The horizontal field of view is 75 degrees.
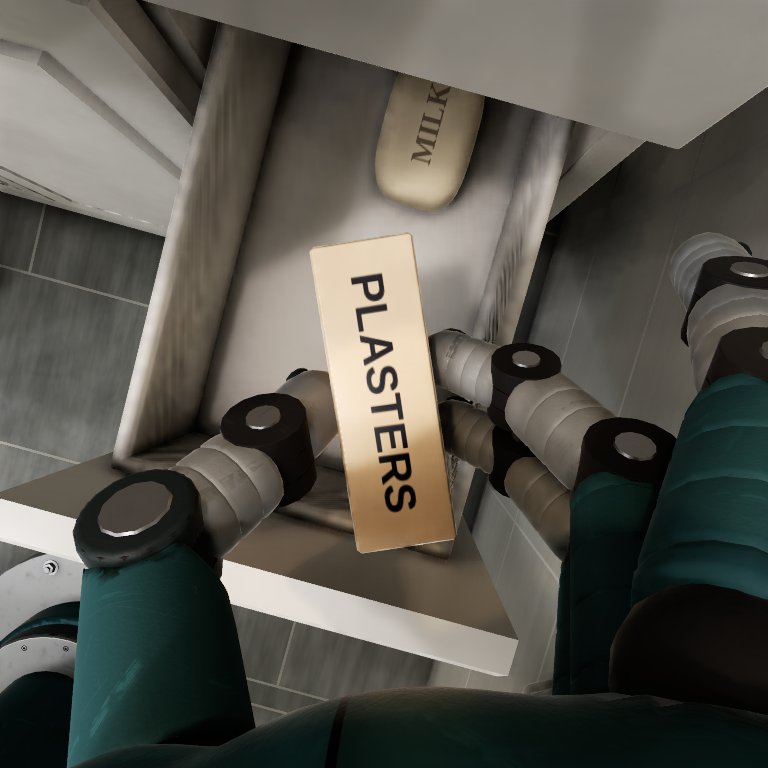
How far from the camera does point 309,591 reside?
0.183 meters

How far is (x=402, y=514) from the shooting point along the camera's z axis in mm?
122

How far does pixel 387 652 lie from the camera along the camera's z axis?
0.916 meters

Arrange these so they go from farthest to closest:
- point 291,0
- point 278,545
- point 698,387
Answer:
point 278,545
point 291,0
point 698,387

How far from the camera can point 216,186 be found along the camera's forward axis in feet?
0.839

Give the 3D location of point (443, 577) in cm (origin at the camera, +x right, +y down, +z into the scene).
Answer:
(2.6, 8.5, 22.0)

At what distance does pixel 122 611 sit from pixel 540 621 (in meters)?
0.541

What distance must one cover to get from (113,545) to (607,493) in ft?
0.283

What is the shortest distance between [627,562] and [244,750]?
57 millimetres

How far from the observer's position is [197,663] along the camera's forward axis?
74 millimetres

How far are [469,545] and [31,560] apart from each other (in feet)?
2.990

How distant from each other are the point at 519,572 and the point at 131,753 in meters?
0.643

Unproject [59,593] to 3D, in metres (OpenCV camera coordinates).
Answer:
(-0.561, 0.362, 0.870)

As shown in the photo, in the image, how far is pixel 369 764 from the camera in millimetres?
31

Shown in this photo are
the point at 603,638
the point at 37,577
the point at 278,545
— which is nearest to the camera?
the point at 603,638

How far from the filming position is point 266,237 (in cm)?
31.3

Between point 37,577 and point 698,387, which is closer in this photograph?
point 698,387

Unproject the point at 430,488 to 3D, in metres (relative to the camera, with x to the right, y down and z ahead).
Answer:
(0.011, 0.025, 0.121)

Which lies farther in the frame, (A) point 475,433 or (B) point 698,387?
(A) point 475,433

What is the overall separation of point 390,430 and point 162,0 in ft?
0.525

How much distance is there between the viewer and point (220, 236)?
0.913 ft

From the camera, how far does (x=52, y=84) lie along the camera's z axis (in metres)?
0.261
